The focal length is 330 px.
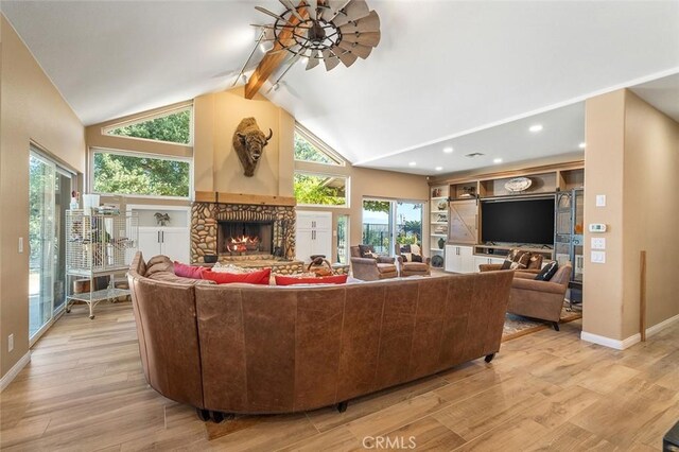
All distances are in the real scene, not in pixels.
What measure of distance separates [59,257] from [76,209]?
716 mm

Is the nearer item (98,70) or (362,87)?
(98,70)

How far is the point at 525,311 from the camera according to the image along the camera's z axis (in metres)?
4.23

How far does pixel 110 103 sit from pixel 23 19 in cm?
243

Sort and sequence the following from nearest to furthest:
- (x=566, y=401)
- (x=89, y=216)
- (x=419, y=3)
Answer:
(x=566, y=401) → (x=419, y=3) → (x=89, y=216)

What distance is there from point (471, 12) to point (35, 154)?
4.77m

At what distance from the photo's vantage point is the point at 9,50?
258 cm

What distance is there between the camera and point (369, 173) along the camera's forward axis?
8.65m

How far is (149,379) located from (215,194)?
4596 mm

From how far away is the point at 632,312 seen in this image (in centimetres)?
363

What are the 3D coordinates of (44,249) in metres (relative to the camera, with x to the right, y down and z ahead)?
(-3.41, 0.28, 3.81)

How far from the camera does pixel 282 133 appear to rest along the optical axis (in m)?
7.32

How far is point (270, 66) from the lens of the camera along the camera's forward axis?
536 cm

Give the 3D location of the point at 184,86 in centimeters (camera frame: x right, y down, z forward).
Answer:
(-253, -227, 537)

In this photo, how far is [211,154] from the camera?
21.4 feet

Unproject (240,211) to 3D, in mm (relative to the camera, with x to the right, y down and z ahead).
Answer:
(-2077, -300, 6906)

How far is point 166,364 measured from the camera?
2.15m

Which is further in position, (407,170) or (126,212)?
(407,170)

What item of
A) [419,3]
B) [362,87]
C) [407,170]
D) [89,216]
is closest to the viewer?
[419,3]

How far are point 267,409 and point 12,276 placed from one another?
2.42 meters

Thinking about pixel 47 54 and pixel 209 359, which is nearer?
pixel 209 359

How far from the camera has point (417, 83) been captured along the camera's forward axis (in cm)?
483

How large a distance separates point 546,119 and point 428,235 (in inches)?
207
